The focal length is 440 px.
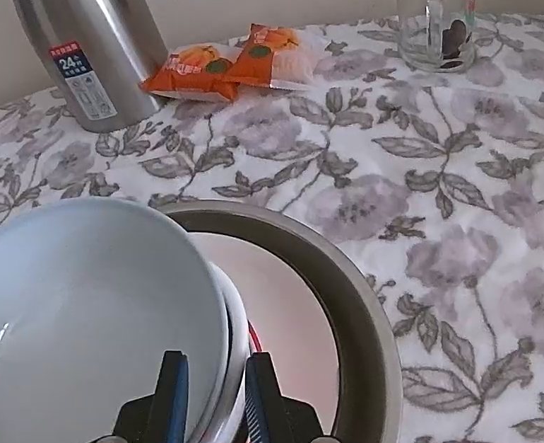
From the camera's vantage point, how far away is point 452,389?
22.6 centimetres

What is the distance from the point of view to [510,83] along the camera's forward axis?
37.5 centimetres

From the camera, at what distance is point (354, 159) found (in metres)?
0.349

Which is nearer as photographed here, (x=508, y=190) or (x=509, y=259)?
(x=509, y=259)

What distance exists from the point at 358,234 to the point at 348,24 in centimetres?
31.1

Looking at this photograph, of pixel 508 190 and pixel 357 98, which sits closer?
pixel 508 190

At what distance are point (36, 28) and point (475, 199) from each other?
417mm

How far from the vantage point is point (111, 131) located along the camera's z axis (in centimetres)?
44.3

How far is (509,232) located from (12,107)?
25.55 inches

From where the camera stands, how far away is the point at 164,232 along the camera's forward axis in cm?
13.8

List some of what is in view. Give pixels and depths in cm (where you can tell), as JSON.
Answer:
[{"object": "glass mug", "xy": [434, 6]}, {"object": "steel thermos jug", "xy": [81, 35], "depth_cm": 35.5}, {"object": "round metal basin", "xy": [371, 332], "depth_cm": 19.9}]

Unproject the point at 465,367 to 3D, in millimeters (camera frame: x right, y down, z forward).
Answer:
(118, 84, 231)

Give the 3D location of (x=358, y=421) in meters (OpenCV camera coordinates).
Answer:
(0.041, 0.087, 0.176)

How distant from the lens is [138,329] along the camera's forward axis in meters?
0.149

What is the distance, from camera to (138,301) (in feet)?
0.491

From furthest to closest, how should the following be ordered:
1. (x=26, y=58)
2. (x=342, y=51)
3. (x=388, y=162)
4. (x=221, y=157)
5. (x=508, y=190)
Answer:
(x=26, y=58)
(x=342, y=51)
(x=221, y=157)
(x=388, y=162)
(x=508, y=190)

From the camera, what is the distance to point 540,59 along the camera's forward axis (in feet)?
1.295

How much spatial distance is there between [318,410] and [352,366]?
2.6 cm
